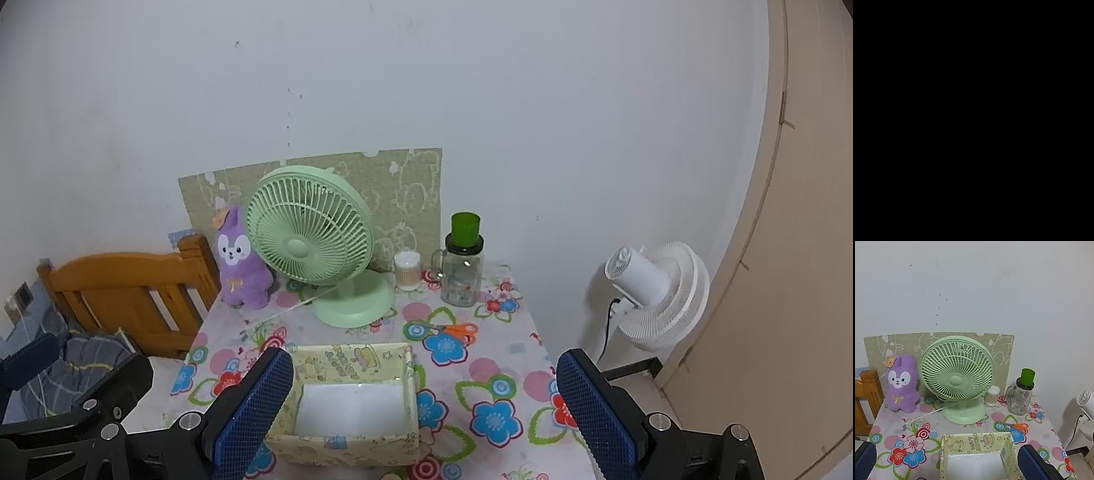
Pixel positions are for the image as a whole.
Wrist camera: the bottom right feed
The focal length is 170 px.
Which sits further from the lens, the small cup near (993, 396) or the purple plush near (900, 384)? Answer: small cup
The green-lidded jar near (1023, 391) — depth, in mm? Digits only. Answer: 625
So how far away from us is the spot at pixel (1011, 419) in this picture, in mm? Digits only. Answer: 646
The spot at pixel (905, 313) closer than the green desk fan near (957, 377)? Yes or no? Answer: No
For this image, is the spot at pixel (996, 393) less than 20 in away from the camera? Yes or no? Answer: No
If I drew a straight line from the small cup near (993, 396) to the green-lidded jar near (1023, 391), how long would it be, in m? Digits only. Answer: 0.134
